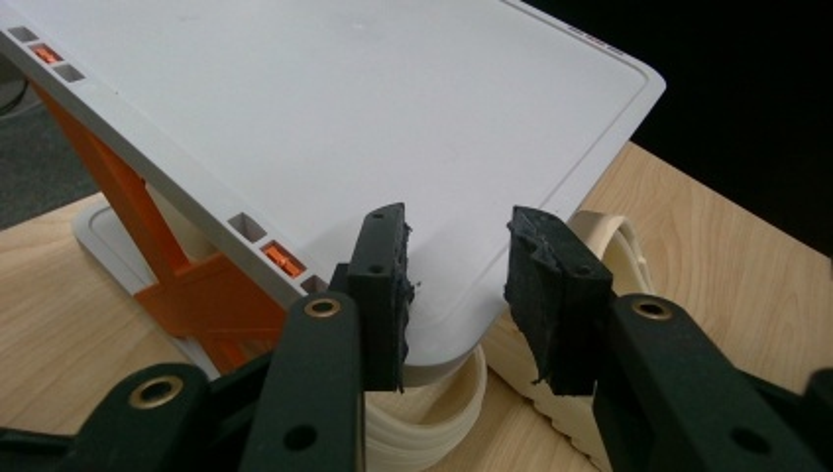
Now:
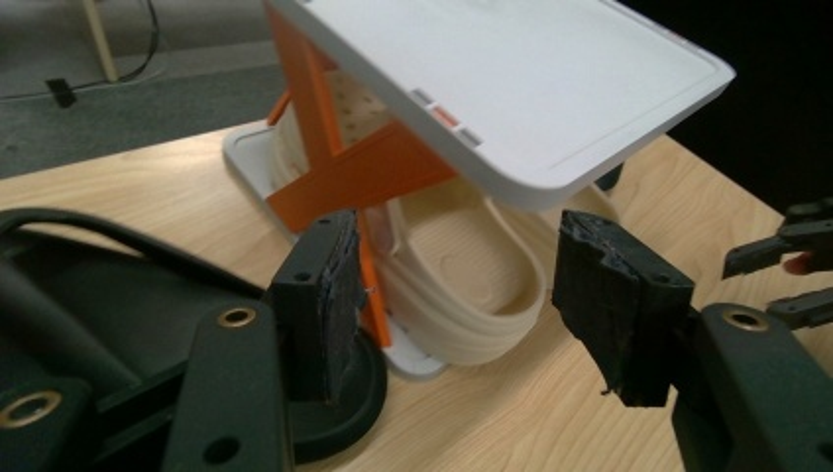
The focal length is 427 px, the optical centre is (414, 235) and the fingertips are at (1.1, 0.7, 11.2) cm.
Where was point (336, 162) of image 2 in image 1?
[182, 283]
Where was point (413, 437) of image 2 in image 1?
out of view
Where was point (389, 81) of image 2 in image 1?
[196, 205]
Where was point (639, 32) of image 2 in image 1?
[555, 38]
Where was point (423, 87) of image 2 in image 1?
[248, 209]
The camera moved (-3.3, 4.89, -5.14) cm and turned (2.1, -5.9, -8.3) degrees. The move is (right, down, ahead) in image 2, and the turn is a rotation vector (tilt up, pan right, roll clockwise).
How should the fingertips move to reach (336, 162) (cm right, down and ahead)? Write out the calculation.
In image 1: (182, 283)
Lens distortion: small
With the camera's turn undone = (182, 283) rotated by (-2.1, 5.9, 8.3) degrees = (230, 267)
Disparity in x = 230 − 336 = -106 px
Pixels from centre = 230 − 414 = -184 px
Depth = (focal length × move right − pixels from centre × move ahead) ÷ disparity = (427 × (-3.3) − (-184) × (-5.14)) ÷ (-106) = (-1409.1 − 945.76) ÷ (-106) = -2354.86 ÷ (-106) = 22.2 cm
Right of the camera = (x − centre x) × depth ÷ focal length = (336 − 414) × 22.2 ÷ 427 = -4.1 cm
Down from the camera = (y − centre y) × depth ÷ focal length = (162 − 235) × 22.2 ÷ 427 = -3.8 cm
From the fingertips = (right, down, depth) − fingertips = (-4.1, -3.8, 22.2) − (1.1, 0.7, 11.2) = (-5.2, -4.5, 11.0) cm
Between the fingers? no
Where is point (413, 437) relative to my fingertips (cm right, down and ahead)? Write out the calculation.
In image 1: out of view, so can't triangulate
Estimated depth ≈ 24.5 cm
Right of the camera = (x − centre x) × depth ÷ focal length = (413 − 414) × 24.5 ÷ 427 = -0.1 cm
Down from the camera = (y − centre y) × depth ÷ focal length = (437 − 235) × 24.5 ÷ 427 = 11.6 cm
From the fingertips = (right, down, depth) − fingertips = (-0.1, 11.6, 24.5) − (1.1, 0.7, 11.2) = (-1.2, 10.9, 13.3) cm
Between the fingers? no
